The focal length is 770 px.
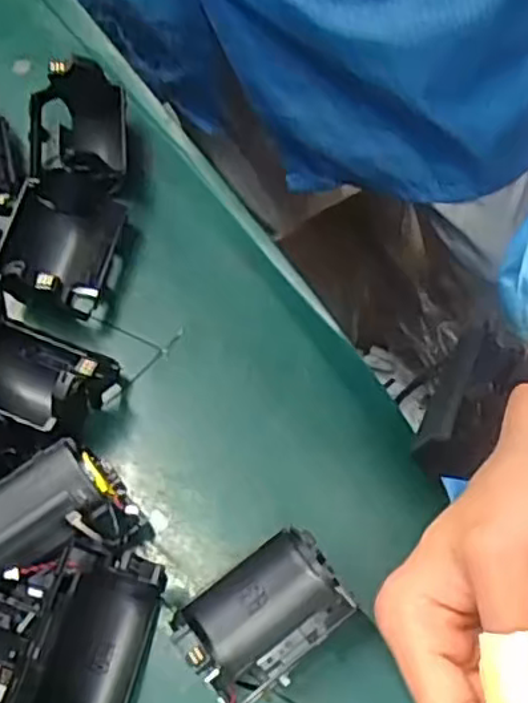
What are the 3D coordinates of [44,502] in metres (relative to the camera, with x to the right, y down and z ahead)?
(-0.095, 0.067, 0.338)

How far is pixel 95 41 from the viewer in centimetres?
53.2

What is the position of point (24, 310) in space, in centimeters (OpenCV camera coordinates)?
(-12.7, -2.1, 42.7)

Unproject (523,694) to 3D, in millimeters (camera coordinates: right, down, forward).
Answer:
(81, 107, 224)

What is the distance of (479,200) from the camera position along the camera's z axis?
0.672 metres

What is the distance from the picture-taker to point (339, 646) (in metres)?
0.337

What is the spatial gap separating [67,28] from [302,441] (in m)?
0.319

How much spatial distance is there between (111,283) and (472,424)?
8.56 inches

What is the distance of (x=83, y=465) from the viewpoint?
344 millimetres

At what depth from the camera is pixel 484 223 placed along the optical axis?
68.2 cm

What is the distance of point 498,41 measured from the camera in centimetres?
58.1

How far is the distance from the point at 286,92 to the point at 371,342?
0.619m

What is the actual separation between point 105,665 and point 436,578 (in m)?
0.164

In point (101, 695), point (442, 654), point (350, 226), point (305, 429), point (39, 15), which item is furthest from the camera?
point (350, 226)

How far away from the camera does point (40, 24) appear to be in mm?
536

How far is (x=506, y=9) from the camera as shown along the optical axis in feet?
1.850

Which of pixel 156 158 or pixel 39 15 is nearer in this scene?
pixel 156 158

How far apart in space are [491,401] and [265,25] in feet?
1.247

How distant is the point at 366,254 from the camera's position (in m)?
0.936

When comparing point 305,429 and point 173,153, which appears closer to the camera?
point 305,429

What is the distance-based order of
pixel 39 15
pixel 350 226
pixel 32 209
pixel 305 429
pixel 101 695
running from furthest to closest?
pixel 350 226 > pixel 39 15 > pixel 32 209 > pixel 305 429 > pixel 101 695

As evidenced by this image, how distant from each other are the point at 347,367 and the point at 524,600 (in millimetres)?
187
